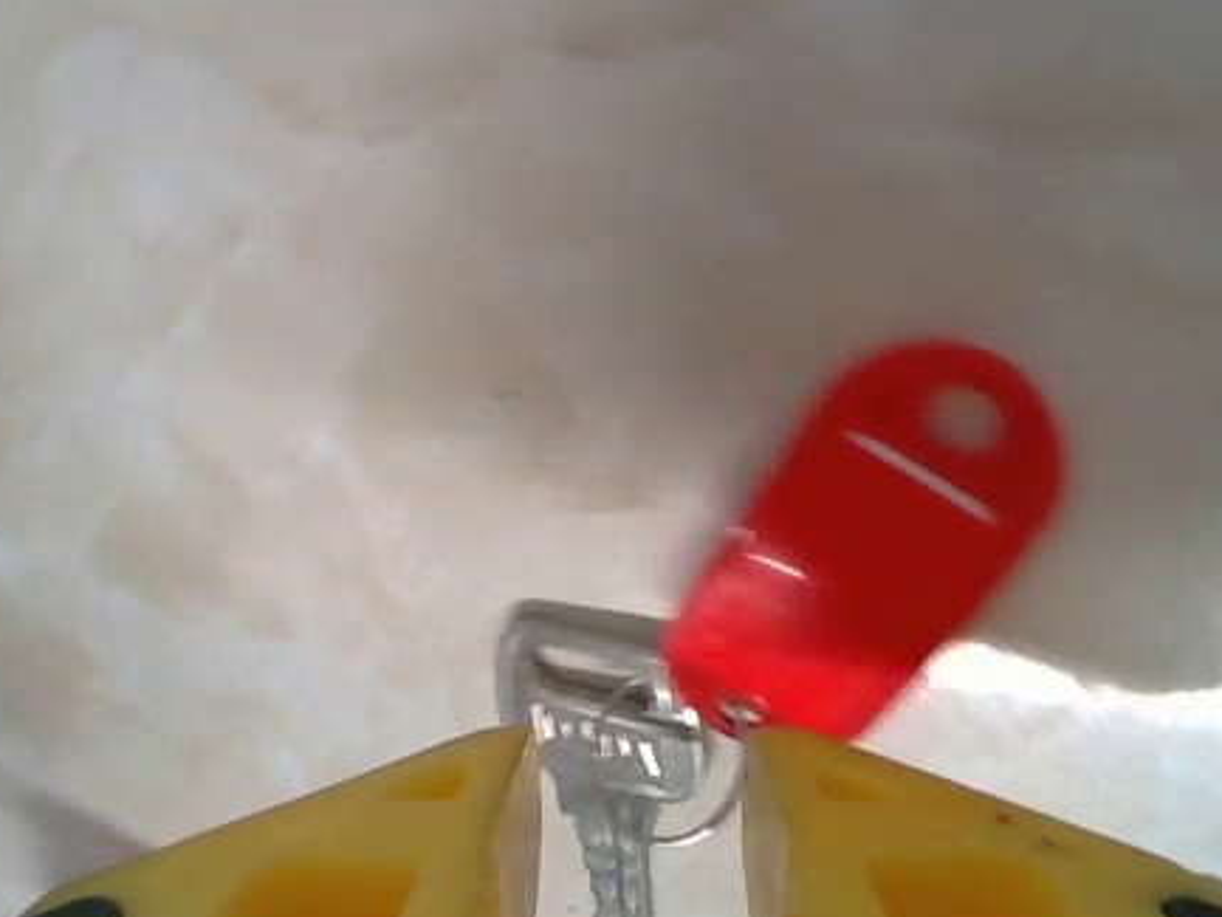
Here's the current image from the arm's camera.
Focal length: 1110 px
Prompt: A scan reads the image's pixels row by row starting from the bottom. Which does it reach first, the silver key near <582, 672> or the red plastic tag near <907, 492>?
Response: the silver key

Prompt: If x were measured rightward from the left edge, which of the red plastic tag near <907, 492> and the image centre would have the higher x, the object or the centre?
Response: the object

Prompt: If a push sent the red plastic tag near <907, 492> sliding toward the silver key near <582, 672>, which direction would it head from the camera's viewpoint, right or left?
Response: left

